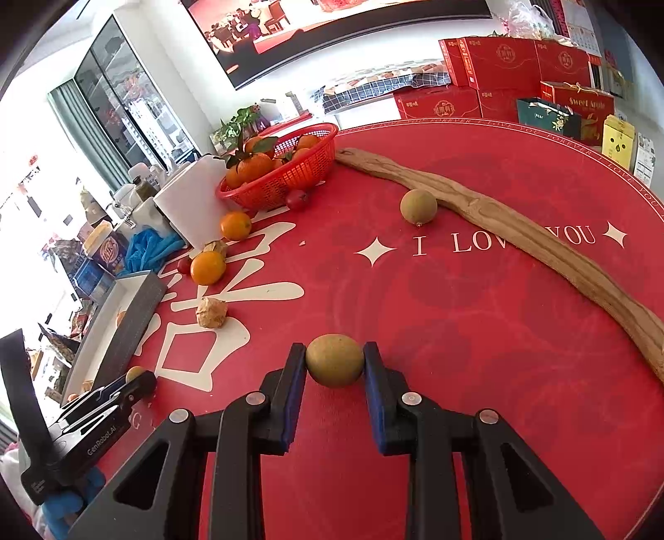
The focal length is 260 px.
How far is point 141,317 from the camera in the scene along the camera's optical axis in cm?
24.9

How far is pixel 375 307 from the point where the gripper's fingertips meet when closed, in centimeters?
3.8

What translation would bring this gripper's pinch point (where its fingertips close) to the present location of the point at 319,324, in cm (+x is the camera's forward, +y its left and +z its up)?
(2.9, 1.0, 1.2)

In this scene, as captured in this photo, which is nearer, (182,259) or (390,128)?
(182,259)

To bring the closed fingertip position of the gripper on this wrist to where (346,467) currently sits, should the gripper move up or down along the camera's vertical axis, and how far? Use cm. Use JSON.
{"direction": "down", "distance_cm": 4.9}

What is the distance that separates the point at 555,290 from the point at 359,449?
134mm

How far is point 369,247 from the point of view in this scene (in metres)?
0.184

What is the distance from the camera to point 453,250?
0.152 metres

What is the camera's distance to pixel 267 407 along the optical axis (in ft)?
0.238

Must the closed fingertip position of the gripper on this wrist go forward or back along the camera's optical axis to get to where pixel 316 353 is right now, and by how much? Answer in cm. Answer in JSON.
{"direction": "back", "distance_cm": 2.5}

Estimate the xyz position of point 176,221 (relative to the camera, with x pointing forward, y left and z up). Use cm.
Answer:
(27.3, 19.9, 8.0)

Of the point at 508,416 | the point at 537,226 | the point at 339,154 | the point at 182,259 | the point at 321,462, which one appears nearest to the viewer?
the point at 508,416

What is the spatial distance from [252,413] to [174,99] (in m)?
2.335

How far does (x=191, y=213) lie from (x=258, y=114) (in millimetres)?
1792

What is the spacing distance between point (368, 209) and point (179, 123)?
83.91 inches

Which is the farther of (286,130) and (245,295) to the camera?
(286,130)

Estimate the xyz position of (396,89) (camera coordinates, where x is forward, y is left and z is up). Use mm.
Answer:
(1105, -346, 1089)

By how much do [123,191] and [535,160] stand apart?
58.7 centimetres

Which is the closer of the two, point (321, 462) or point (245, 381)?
point (321, 462)

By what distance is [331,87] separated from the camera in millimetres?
1171

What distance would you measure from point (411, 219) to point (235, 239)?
187 mm

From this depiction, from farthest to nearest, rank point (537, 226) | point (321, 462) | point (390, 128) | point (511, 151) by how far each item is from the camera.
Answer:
point (390, 128) → point (511, 151) → point (537, 226) → point (321, 462)

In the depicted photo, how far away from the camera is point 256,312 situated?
18.8 cm

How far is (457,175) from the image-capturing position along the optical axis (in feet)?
0.659

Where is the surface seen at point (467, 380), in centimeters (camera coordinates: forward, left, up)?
(10.2, -6.2, -4.5)

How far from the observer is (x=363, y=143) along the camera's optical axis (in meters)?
0.331

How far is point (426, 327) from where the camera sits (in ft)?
0.420
